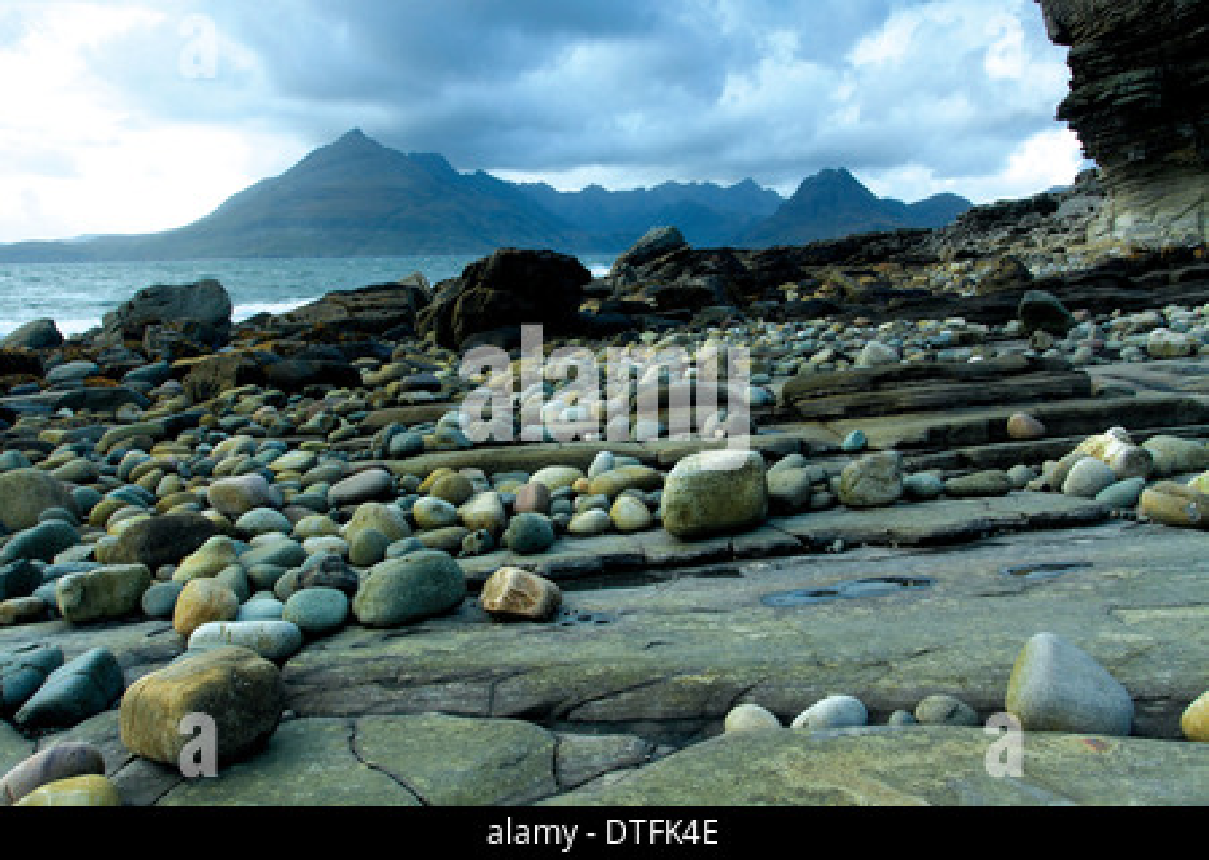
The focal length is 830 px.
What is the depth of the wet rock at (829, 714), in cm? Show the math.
Opposite edges: (791, 722), (868, 716)
Physical size ≈ 15.8 cm
Size in pixels = √((868 - 791)² + (722 - 716)²) = 77 px
Depth = focal length · physical size / size in pixels = 830 · 15.8 / 77 = 170.3 cm
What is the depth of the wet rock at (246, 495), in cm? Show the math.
Opposite edges: (208, 504), (272, 484)
Physical size ≈ 31.4 cm
Size in pixels = √((272 - 208)² + (504 - 484)²) = 67 px
Depth = focal length · physical size / size in pixels = 830 · 31.4 / 67 = 389.0 cm
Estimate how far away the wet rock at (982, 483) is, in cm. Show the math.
Opposite edges: (944, 486), (1012, 483)
Physical size ≈ 28.3 cm
Size in pixels = √((1012 - 944)² + (486 - 483)²) = 68 px
Depth = focal length · physical size / size in pixels = 830 · 28.3 / 68 = 345.4 cm
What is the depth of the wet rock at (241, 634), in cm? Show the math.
Opposite edges: (192, 632), (301, 647)
Physical size ≈ 30.2 cm
Size in pixels = √((301 - 192)² + (647 - 632)²) = 110 px
Depth = focal length · physical size / size in pixels = 830 · 30.2 / 110 = 227.9 cm
